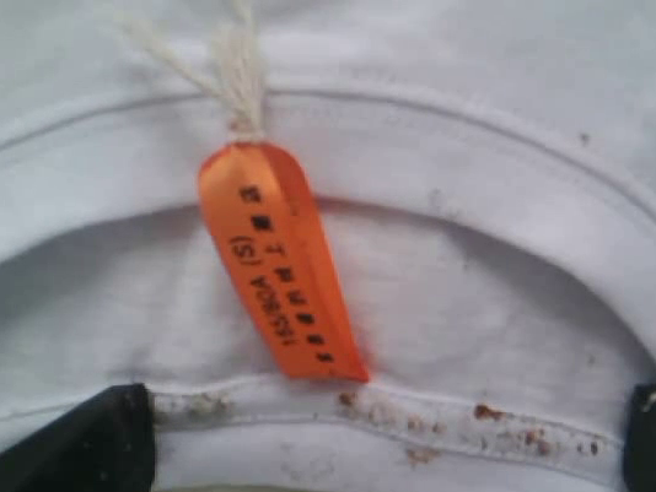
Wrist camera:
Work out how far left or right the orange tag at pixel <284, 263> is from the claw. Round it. 2 cm to the left.
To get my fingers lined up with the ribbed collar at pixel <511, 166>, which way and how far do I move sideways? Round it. 2 cm to the right.
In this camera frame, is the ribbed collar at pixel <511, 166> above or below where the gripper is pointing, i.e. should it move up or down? Up.
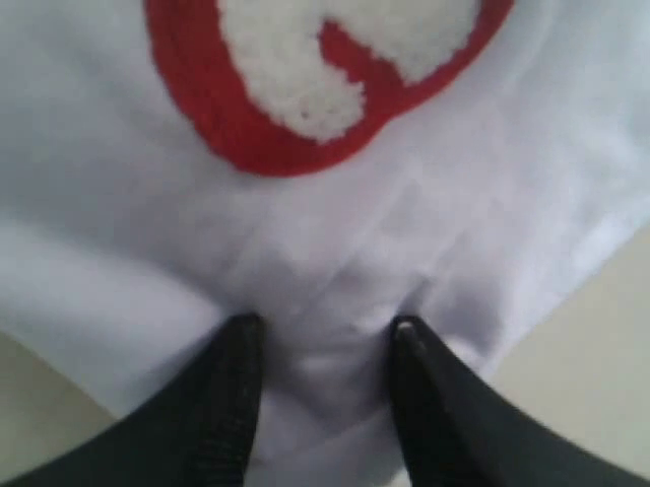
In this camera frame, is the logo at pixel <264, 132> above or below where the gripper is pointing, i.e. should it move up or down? Up.
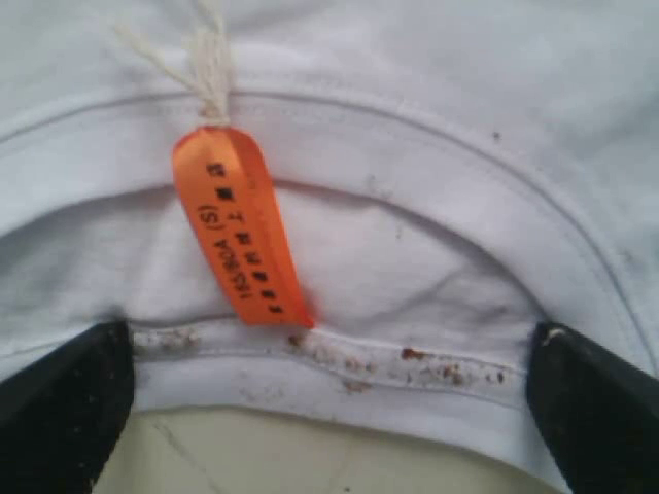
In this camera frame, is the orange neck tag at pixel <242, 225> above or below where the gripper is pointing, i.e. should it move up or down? Up.
